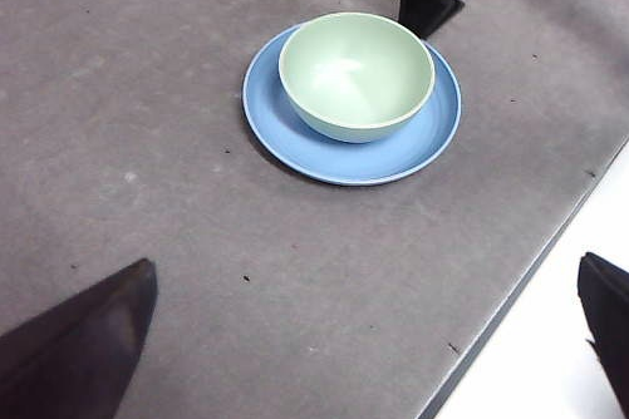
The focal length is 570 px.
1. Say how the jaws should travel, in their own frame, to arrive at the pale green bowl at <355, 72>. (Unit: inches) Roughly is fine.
Move 1 in to the left, 3 in down and 17 in forward.
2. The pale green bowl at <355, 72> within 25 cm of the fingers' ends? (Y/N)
N.
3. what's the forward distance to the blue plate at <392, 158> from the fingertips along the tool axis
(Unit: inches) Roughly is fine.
About 14 in.
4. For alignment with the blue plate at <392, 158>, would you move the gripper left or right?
Confirmed: right.
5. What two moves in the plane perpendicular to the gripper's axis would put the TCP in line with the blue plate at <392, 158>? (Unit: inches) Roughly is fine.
Aligning the claw with the blue plate at <392, 158> in the tool frame takes 1 in to the right and 5 in down.
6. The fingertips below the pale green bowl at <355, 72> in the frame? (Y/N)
Y.
